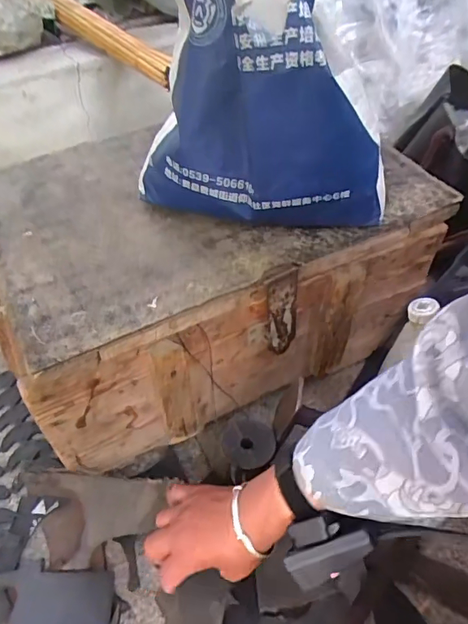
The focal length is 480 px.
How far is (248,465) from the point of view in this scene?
0.472 meters

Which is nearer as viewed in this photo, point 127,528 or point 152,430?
point 127,528

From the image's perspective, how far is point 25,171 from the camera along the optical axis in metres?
0.602

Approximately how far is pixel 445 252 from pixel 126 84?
54.3 cm

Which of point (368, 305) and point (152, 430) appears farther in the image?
point (368, 305)

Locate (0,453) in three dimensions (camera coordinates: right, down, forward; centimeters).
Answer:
(-28.4, 17.2, 57.4)

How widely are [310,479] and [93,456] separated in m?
0.272

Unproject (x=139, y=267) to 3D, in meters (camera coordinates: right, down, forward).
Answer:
(-0.093, -0.043, 0.472)

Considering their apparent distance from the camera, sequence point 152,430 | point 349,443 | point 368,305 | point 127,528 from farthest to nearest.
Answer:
point 368,305
point 152,430
point 127,528
point 349,443

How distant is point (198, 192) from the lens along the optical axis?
48.1 centimetres

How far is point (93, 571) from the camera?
472 mm

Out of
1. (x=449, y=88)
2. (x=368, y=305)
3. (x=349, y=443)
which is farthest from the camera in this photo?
(x=449, y=88)

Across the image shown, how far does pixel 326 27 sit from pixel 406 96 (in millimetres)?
168

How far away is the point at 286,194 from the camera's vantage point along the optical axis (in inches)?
17.90

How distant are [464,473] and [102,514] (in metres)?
0.374

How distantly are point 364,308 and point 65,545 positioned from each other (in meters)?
0.433

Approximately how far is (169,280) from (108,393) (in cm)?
12.4

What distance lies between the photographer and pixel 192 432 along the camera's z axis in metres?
0.549

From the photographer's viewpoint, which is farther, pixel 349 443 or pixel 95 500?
pixel 95 500

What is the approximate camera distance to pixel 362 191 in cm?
46.8

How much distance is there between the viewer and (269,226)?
19.94 inches

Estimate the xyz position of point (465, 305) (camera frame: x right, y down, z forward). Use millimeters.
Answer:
(125, -3, 264)

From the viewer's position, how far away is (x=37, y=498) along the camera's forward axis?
1.734 feet
